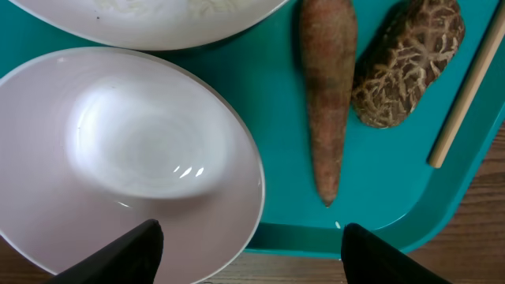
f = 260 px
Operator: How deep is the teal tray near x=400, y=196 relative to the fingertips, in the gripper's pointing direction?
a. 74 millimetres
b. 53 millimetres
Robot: a
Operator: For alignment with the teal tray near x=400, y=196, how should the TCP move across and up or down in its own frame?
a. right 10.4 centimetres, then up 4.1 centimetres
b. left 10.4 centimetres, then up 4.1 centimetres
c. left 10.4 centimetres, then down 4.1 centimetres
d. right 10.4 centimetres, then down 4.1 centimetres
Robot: d
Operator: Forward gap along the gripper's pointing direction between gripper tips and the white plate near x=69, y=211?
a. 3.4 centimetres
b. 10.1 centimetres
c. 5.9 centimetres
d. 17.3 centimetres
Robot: a
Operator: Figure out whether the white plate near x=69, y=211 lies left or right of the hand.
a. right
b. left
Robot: b
